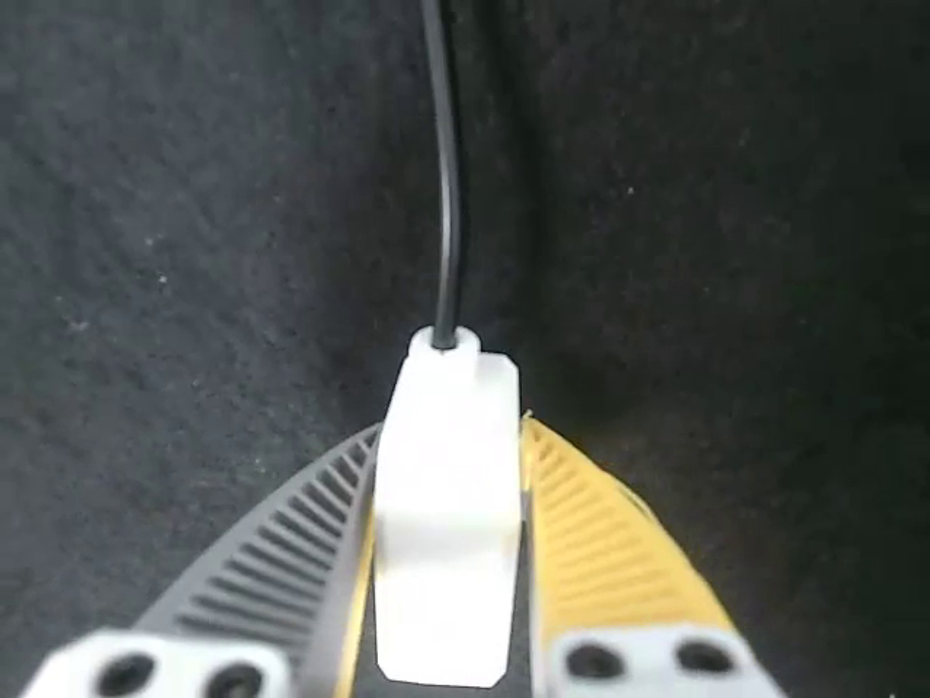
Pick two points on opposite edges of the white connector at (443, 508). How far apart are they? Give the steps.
Actual span: about 2.2 cm
Edges: (374, 508), (519, 508)
Apparent span = 519 - 374 = 145 px
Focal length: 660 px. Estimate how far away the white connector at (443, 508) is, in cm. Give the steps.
Depth = focal length * actual span / apparent span = 660 * 2.2 / 145 = 10.0 cm
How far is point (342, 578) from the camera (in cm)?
8.8
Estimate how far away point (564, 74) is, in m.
0.097
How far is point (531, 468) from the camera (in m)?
0.106
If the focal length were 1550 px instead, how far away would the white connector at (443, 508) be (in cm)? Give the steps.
Depth = focal length * actual span / apparent span = 1550 * 2.2 / 145 = 23.5 cm
